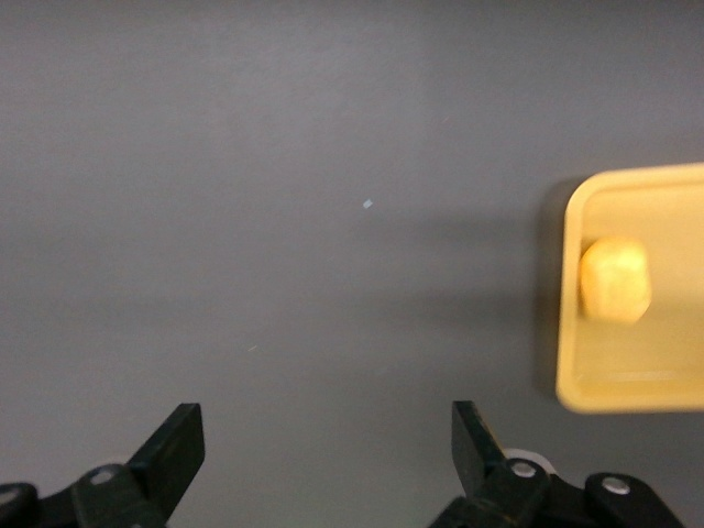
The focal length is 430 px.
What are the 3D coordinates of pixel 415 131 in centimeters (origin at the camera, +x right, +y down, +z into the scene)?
(6.0, -13.8, 42.6)

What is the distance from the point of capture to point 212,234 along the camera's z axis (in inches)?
18.75

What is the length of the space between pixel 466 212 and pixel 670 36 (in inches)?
9.26

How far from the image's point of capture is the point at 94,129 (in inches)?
17.78

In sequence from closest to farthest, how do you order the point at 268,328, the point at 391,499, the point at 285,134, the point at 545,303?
the point at 285,134 → the point at 545,303 → the point at 268,328 → the point at 391,499

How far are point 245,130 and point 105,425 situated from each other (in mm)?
439

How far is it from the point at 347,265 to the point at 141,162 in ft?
0.818

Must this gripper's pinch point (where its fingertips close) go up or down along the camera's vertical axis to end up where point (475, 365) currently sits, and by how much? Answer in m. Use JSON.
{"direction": "down", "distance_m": 0.051}

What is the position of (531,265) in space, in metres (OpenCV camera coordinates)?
(0.190, -0.003, 0.457)

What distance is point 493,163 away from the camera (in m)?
0.429

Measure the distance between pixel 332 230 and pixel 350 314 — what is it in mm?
99

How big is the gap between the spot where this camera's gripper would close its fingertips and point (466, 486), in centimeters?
5.6

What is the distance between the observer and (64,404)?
1.853 ft

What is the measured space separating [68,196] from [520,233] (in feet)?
1.642

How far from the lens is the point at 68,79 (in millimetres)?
439

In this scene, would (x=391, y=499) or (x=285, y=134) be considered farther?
(x=391, y=499)

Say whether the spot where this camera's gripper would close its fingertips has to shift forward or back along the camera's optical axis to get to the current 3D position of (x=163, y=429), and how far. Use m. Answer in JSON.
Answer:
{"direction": "back", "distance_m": 0.035}

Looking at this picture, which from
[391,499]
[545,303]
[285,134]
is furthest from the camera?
[391,499]

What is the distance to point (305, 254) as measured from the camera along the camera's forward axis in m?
0.475

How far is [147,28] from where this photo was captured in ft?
1.370

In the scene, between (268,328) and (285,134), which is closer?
(285,134)

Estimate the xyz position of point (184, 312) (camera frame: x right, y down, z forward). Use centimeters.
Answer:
(-20.5, 5.3, 50.9)

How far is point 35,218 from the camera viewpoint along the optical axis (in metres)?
0.488

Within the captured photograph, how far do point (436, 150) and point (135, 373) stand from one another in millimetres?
455

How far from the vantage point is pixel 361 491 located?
0.566 metres

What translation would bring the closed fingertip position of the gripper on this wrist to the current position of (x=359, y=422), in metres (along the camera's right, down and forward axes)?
(0.015, 0.131, 0.370)

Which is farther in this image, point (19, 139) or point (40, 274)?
point (40, 274)
